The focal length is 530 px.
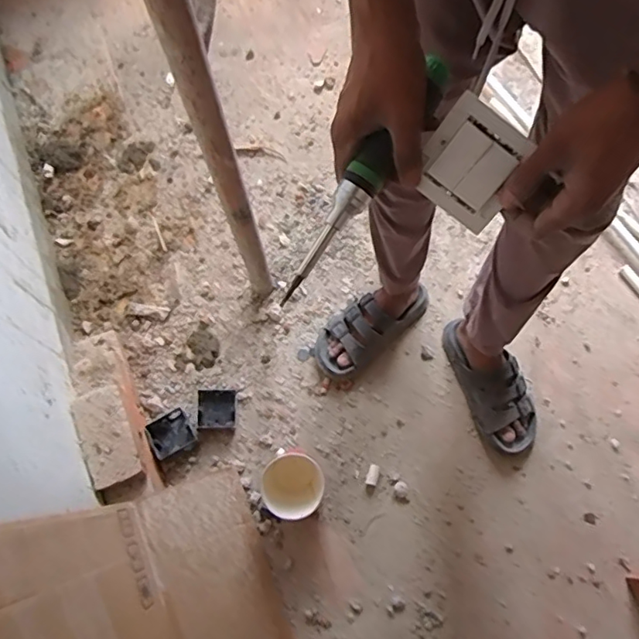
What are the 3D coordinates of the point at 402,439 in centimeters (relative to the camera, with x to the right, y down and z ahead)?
(15.7, 22.8, 100.7)

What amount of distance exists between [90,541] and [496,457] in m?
0.71

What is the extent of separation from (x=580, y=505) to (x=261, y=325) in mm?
692

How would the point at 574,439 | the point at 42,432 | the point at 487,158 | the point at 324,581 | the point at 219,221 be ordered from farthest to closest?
the point at 219,221
the point at 574,439
the point at 324,581
the point at 42,432
the point at 487,158

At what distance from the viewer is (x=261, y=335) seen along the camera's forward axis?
3.547 feet

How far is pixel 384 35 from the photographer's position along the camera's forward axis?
37.6 centimetres

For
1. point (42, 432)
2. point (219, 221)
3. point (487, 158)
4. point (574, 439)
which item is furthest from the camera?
point (219, 221)

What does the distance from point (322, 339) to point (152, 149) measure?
61.0 cm

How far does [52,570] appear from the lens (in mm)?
559

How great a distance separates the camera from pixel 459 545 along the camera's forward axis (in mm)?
947

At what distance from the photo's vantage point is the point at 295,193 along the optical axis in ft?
3.93

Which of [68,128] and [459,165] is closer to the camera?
[459,165]

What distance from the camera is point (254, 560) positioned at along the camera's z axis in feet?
2.99

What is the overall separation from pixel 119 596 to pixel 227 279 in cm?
61.9

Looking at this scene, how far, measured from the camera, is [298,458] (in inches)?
37.16

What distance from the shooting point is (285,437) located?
1007 millimetres

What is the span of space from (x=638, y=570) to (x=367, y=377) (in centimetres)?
57.8

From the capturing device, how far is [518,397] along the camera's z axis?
98.4 centimetres

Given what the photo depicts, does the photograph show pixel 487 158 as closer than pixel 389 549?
Yes

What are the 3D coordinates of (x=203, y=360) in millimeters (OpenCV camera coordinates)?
(-232, 82, 1060)

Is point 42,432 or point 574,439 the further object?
point 574,439

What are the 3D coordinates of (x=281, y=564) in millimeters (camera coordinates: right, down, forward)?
(-66, 423, 919)

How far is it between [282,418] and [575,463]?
0.56 meters
